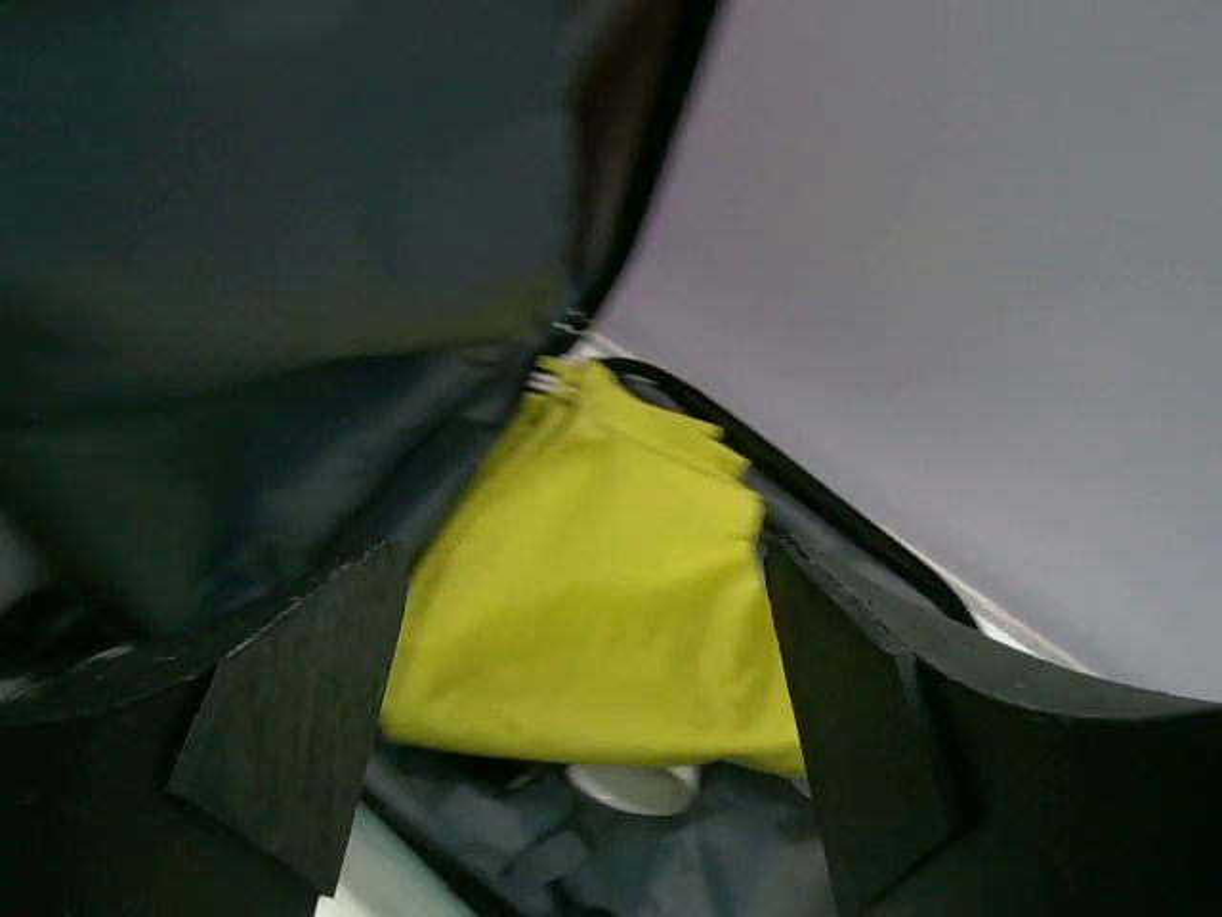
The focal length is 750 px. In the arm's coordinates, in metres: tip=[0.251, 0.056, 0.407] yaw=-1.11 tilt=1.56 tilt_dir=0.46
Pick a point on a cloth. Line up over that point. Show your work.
Cloth: pixel (587, 621)
Where the gripper would land: (368, 883)
Gap right in the picture ≈ 0.107 m
Gap up in the picture ≈ 0.152 m
Picture right, in the arm's axes = (cos(yaw), sin(yaw)) = (cos(-1.11), sin(-1.11)) = (0.445, -0.896)
Picture up, in the arm's axes = (-sin(yaw), cos(yaw)) = (0.896, 0.445)
Move = gap right · picture right + gap up · picture up = 0.107 · (0.445, -0.896) + 0.152 · (0.896, 0.445) = (0.184, -0.028) m
Target = tip + move = (0.251, 0.056) + (0.184, -0.028) = (0.435, 0.028) m
Length of the move = √(0.184² + (-0.028)²) = 0.186 m
Lined up already (within 0.02 m)? 0.186 ≥ 0.02, so no
